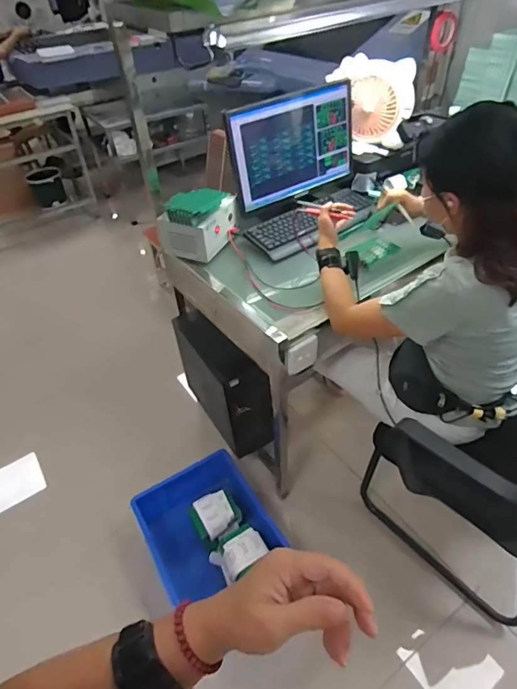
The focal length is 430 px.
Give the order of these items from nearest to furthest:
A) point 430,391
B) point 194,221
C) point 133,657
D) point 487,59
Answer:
point 133,657
point 430,391
point 194,221
point 487,59

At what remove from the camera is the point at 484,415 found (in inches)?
39.67

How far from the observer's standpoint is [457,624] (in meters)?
1.231

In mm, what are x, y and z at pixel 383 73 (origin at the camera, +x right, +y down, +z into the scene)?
(390, -850, 1359)

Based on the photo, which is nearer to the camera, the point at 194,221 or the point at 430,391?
the point at 430,391

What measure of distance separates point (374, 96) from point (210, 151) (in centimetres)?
111.5

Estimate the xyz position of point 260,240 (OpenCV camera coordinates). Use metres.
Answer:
(0.005, -0.302, 1.260)

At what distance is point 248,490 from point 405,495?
1.720ft

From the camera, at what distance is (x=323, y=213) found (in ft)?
3.511

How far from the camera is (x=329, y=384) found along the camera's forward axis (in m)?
1.746

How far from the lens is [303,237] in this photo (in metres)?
1.256

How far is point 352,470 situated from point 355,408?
225 millimetres

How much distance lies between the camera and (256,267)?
126.6cm

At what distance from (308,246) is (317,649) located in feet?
3.684

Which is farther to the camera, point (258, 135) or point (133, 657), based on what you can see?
point (258, 135)

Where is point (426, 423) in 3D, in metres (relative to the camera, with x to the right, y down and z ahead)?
(0.434, 0.203, 1.119)

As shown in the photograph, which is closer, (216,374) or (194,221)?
(194,221)

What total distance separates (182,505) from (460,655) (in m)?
1.376

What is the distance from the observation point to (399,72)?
1.339 meters

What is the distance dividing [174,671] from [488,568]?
4.087ft

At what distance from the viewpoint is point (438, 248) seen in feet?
3.880

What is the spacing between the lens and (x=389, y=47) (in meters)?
2.060

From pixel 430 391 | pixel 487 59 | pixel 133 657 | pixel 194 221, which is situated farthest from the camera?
pixel 487 59
